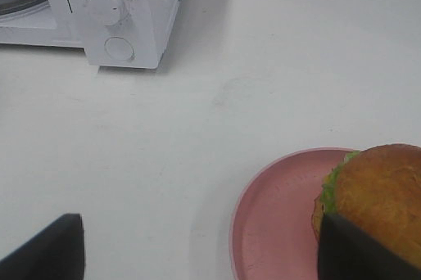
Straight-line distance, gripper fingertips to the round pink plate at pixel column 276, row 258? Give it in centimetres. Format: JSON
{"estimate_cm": 26.8}
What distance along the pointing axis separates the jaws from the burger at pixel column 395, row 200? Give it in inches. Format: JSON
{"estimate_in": 5.9}
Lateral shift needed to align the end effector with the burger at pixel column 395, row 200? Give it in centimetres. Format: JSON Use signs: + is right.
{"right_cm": 13.8}
